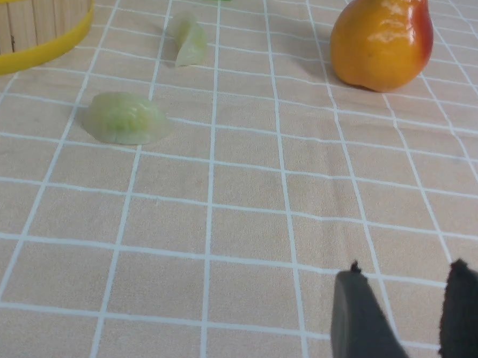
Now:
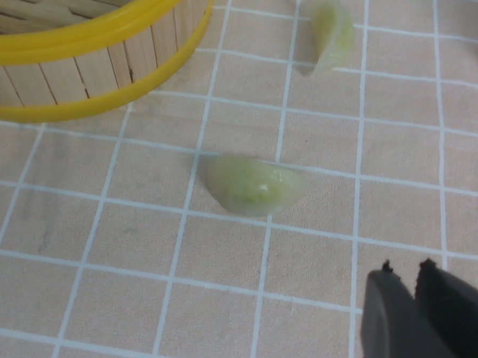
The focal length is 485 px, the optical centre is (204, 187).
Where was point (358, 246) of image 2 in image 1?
[214, 166]
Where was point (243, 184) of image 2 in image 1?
[114, 109]
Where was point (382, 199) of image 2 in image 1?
[232, 138]
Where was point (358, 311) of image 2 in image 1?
[214, 205]
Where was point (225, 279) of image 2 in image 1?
[96, 184]
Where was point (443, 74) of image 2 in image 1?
[276, 73]
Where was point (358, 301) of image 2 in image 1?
[214, 199]
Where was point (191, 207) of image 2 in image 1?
[67, 138]
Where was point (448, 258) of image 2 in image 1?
[286, 174]
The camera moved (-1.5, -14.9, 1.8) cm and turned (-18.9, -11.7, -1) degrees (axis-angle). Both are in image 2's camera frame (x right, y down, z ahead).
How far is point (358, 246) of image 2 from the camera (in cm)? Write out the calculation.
Same point in image 1: (214, 166)
Lens distortion: small
Without the rotation = (214, 166) rotated by (18.9, 11.7, 1) degrees = (322, -5)
Parallax in y = -5 - 246 = -251 px
Pixels from centre = -5 - 187 = -192 px
Depth = (focal length × move down - pixels from centre × move ahead) / parallax = (485 × (-14.9) - (-192) × 1.8) / (-251) = (-7226.5 - (-345.6)) / (-251) = -6880.9 / (-251) = 27.4 cm
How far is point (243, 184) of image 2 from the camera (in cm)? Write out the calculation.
Same point in image 1: (114, 109)
Lens distortion: small
Without the rotation = (114, 109) rotated by (18.9, 11.7, 1) degrees = (213, -70)
Parallax in y = -70 - 184 = -254 px
Pixels from centre = -70 - 187 = -257 px
Depth = (focal length × move down - pixels from centre × move ahead) / parallax = (485 × (-14.9) - (-257) × 1.8) / (-254) = (-7226.5 - (-462.6)) / (-254) = -6763.9 / (-254) = 26.6 cm
